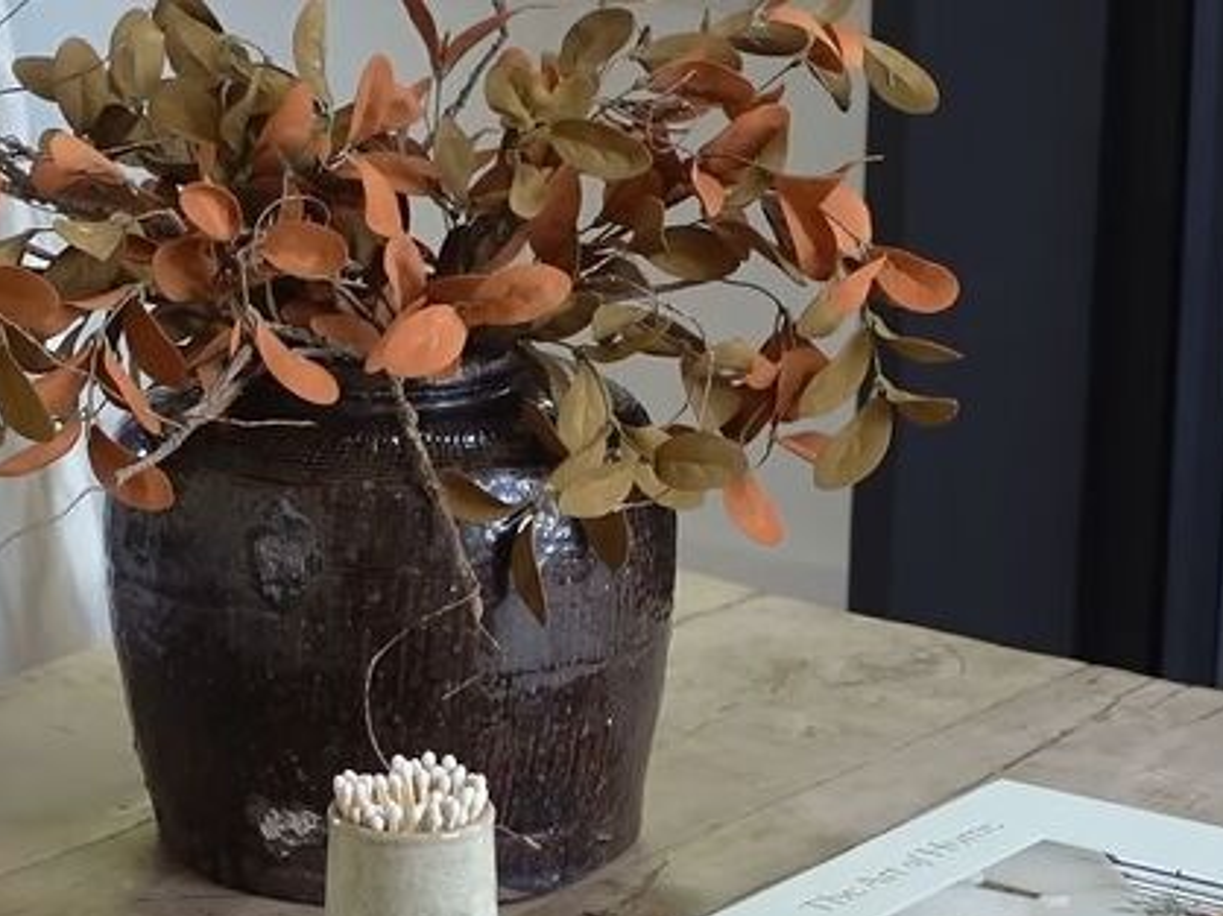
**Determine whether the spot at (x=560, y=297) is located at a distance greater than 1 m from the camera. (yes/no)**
yes

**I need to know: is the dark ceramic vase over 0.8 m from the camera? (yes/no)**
yes

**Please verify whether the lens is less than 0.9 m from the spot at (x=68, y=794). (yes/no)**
no

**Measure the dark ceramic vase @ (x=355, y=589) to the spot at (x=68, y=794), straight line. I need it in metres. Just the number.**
0.25

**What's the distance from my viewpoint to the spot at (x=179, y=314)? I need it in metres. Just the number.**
1.94

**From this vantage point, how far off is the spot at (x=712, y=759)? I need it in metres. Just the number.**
2.18

